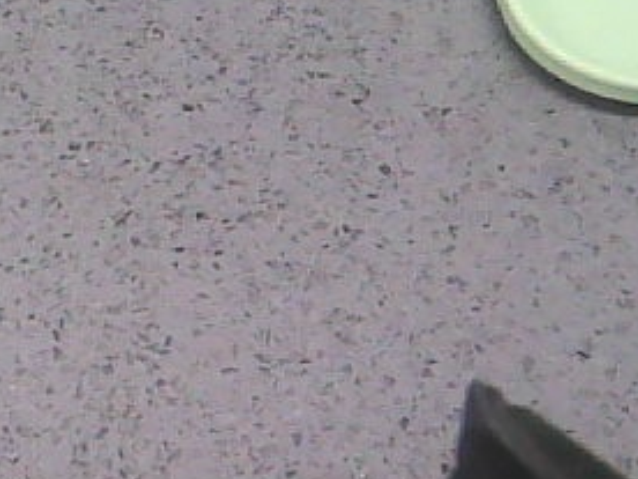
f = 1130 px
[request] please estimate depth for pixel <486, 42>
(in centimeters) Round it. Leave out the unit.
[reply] 32
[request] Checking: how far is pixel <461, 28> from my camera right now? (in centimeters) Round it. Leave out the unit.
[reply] 32
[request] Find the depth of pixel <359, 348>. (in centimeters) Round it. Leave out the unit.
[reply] 26
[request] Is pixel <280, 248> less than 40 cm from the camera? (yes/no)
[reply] Yes.
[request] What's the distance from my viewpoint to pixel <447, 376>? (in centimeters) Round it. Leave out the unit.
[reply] 26
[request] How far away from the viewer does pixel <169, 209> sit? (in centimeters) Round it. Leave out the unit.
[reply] 28
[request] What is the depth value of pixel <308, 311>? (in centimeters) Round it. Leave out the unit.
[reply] 26
